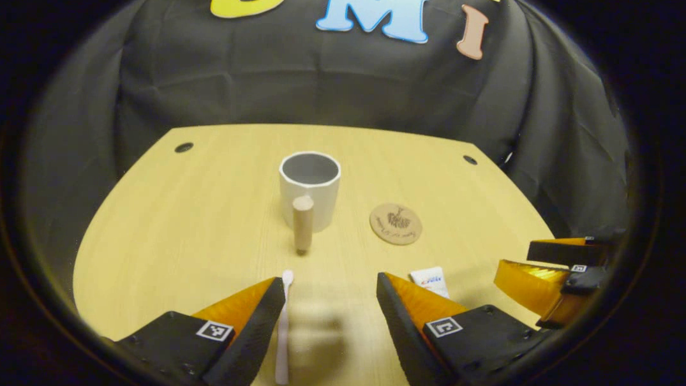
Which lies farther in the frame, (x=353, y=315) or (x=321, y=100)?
(x=321, y=100)

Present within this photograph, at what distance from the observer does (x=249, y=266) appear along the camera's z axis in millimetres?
221

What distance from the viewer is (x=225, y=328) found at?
0.059 metres

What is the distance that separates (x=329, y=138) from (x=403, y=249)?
36.5 cm

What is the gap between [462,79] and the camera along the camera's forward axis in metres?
0.544

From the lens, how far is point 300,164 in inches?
11.25

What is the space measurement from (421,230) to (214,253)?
31.6 cm

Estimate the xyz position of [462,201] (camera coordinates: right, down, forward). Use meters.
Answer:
(0.266, 0.022, 0.396)

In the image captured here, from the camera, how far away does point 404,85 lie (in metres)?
0.584

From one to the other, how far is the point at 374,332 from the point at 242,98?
30.06 inches

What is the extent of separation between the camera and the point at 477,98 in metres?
0.596

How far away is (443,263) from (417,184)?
0.671 ft

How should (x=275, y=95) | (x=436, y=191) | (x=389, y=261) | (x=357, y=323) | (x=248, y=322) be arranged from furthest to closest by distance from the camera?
(x=275, y=95), (x=436, y=191), (x=389, y=261), (x=357, y=323), (x=248, y=322)

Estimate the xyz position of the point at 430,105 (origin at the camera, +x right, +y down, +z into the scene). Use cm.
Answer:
(33.1, -35.9, 64.0)

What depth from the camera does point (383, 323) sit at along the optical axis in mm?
188

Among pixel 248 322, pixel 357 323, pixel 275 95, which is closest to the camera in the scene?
pixel 248 322

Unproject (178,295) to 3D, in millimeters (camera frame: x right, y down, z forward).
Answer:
(-196, 148, 158)

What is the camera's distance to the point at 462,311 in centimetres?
7.3

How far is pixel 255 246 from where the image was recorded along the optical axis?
24.6cm

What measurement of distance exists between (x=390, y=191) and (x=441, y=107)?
0.530 meters

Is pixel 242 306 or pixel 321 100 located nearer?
pixel 242 306

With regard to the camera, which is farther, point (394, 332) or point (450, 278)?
point (450, 278)

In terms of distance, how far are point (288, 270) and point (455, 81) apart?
0.817 meters
